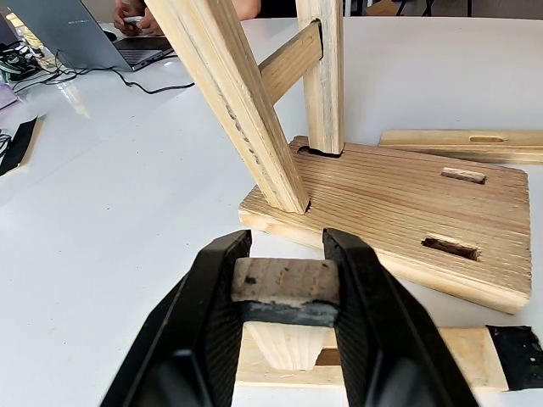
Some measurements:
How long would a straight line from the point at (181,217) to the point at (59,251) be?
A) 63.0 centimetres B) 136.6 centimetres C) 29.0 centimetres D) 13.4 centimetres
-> D
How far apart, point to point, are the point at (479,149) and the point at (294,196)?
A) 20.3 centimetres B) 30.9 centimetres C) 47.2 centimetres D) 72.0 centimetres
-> A
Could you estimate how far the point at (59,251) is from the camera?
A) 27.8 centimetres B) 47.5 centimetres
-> A
